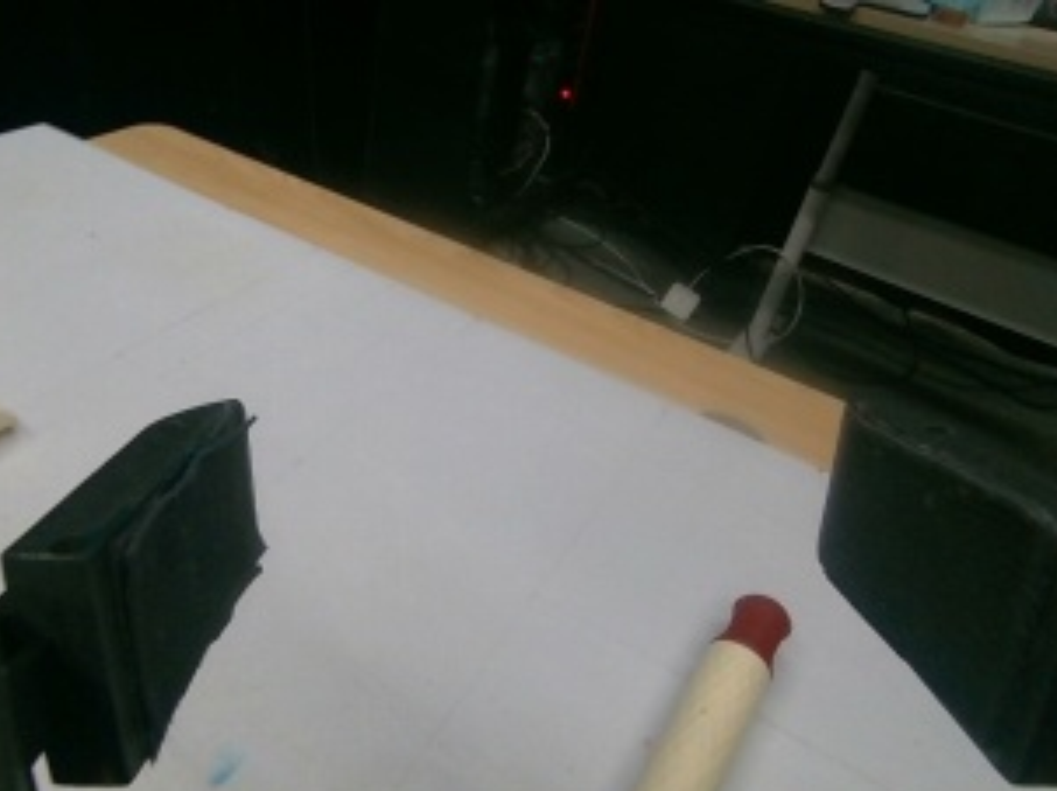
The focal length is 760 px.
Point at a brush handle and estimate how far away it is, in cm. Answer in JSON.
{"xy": [677, 789], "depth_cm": 22.6}
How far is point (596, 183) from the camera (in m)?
1.97
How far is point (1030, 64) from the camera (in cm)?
82.6
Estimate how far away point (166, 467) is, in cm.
7.7
